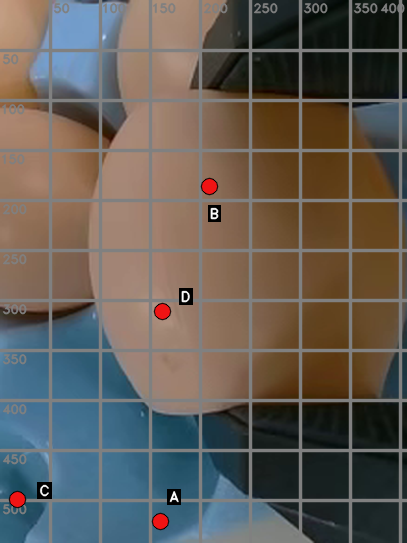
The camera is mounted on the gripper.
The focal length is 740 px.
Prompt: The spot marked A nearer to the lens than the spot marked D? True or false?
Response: False

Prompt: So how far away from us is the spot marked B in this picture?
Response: 8.1 centimetres

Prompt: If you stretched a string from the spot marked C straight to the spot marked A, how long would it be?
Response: 5.8 centimetres

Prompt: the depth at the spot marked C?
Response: 17.2 centimetres

